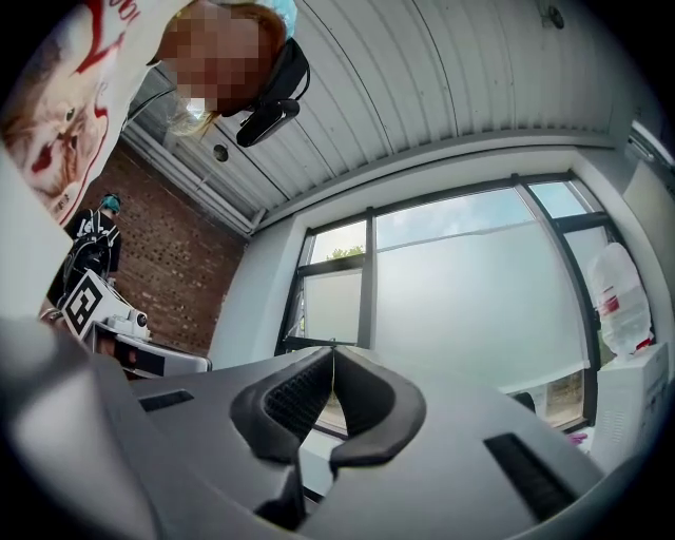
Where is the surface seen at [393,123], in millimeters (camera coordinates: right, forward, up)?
(576, 1183, 1396)

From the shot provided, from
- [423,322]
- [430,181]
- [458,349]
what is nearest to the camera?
[458,349]

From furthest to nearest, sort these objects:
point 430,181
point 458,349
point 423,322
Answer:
point 430,181 > point 423,322 > point 458,349

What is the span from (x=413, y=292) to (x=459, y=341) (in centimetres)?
49.0

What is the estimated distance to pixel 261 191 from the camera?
2.087 m

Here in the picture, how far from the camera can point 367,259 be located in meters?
1.468

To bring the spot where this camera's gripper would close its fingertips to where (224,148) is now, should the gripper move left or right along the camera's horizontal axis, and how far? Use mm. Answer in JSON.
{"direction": "left", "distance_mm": 1111}

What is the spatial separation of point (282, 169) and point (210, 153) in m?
1.051

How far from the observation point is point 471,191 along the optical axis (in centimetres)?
124.4

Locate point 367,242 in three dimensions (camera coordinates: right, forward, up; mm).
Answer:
(332, 1571, 258)

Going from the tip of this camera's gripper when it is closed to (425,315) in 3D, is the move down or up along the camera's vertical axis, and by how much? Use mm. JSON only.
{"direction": "down", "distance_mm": 305}

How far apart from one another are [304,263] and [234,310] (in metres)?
1.073

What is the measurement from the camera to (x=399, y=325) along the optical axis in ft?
3.724

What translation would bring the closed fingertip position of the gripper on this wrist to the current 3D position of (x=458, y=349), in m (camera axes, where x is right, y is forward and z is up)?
(0.833, 0.733, -0.495)

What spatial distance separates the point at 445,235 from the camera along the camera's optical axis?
1251 mm

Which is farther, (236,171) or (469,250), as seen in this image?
(236,171)

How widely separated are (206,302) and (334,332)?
1.816m

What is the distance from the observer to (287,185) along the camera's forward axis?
1.976 metres

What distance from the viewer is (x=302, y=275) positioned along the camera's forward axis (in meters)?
1.896

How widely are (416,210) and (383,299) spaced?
40.19 inches

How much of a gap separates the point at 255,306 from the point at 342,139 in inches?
78.20

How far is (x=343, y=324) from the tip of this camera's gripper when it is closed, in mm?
1386

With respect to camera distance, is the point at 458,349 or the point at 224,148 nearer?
the point at 458,349

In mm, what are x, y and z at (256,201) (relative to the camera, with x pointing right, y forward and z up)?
(-1220, 2262, 1034)

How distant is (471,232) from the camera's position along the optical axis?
112.3 cm

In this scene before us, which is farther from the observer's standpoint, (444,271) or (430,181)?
(430,181)

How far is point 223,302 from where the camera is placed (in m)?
2.035
